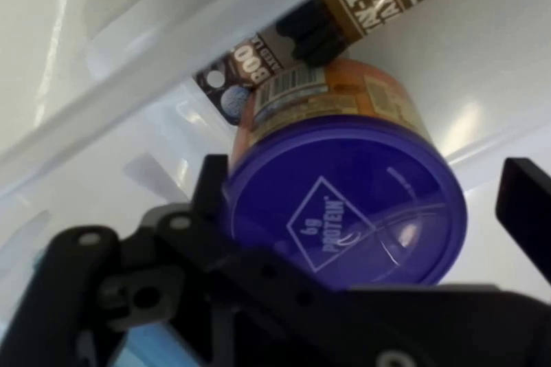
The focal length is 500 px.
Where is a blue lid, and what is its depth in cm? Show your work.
Pixel: (344, 194)
Edge pixels: (249, 150), (458, 251)
Apparent span = √((458 - 249)² + (251 - 150)²) = 232 px
True span ≈ 8.5 cm
Depth = focal length × true span / apparent span = 500 × 8.5 / 232 = 18.3 cm
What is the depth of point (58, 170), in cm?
26.8
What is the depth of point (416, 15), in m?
0.223
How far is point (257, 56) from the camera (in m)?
0.232
